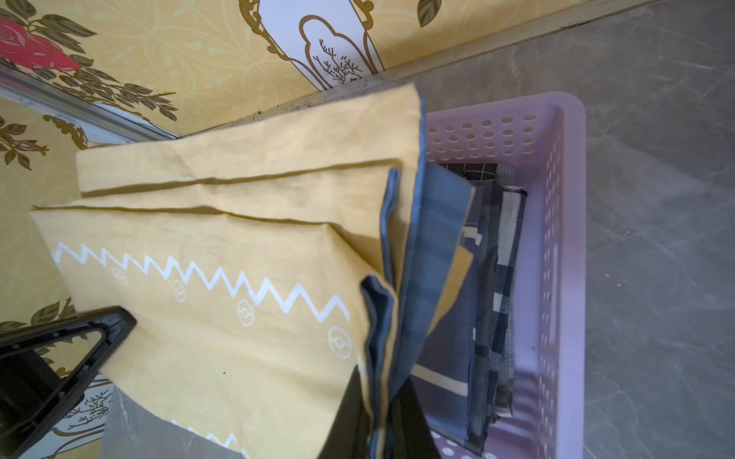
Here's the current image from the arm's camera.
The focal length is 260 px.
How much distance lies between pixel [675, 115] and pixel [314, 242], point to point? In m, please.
0.304m

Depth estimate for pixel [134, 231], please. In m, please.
0.157m

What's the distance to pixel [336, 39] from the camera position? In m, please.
0.339m

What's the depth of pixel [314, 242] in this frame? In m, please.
0.097m

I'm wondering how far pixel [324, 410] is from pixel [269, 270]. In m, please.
0.066m

